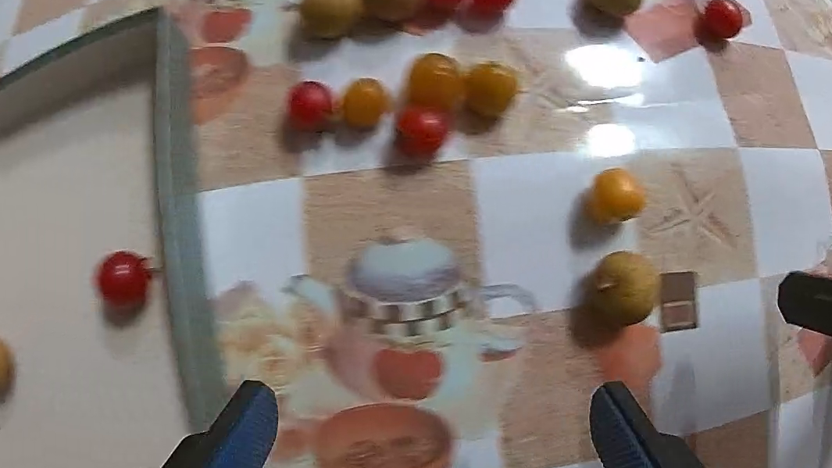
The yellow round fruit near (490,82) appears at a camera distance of 7in.
